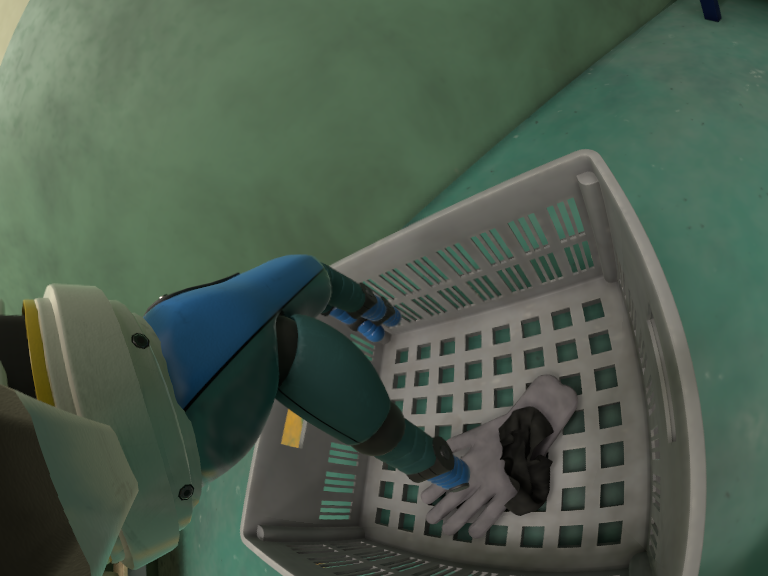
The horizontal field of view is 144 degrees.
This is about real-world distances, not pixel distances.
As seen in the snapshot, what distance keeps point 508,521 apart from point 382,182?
61.8 centimetres

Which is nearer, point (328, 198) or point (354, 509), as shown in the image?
point (354, 509)

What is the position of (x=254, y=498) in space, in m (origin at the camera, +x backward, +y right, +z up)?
(-0.270, -0.149, -0.242)

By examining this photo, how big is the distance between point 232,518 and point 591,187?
0.975 meters

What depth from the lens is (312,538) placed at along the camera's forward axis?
0.283 metres

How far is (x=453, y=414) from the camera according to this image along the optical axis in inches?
14.60

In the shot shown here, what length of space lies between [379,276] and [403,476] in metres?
0.277

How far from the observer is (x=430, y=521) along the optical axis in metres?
0.292

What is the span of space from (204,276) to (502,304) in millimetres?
635

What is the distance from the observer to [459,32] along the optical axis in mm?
436

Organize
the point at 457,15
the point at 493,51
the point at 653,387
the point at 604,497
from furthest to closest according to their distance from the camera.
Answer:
the point at 493,51
the point at 457,15
the point at 604,497
the point at 653,387

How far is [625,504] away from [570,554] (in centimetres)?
7.5

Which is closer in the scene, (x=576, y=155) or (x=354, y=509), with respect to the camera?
(x=576, y=155)

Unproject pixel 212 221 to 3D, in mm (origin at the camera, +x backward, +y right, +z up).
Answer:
(-563, -362, 140)

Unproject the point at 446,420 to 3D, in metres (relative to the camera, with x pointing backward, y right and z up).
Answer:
(-0.373, 0.083, -0.176)

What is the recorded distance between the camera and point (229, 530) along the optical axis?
55.7 centimetres

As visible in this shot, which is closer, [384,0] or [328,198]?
[384,0]

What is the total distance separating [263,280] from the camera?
90mm

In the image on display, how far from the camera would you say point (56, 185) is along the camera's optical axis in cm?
37.0

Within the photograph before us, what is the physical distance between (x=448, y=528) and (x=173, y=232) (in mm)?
723

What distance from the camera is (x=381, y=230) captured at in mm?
684

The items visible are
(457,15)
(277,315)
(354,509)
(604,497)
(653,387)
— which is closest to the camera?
(277,315)

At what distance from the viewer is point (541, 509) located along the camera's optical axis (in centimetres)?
24.0
